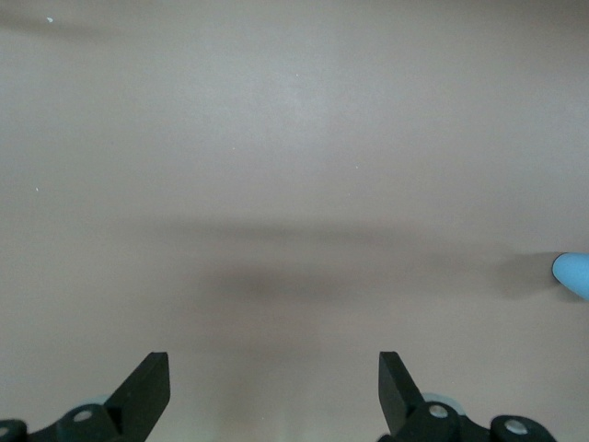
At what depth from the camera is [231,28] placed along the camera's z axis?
19.78 inches

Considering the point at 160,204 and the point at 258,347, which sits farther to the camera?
the point at 258,347

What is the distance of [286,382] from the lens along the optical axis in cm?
64.9

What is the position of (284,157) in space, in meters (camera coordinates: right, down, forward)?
(-0.019, -0.105, 0.551)

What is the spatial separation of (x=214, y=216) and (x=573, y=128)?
0.59 m

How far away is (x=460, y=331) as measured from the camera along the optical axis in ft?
2.11

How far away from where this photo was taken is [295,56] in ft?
1.69

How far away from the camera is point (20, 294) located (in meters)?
0.58

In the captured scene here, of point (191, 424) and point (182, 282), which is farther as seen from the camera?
point (191, 424)

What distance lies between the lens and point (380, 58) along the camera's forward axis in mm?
522

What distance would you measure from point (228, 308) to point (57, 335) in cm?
29.7

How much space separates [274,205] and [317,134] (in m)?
0.13

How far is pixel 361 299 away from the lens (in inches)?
24.25

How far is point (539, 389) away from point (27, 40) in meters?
1.04

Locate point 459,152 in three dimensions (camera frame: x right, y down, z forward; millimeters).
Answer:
(257, -115, 562)

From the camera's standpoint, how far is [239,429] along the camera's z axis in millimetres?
671

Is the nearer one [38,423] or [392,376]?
[392,376]

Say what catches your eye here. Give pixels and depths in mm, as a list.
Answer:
- cup [571,274]: 575 mm
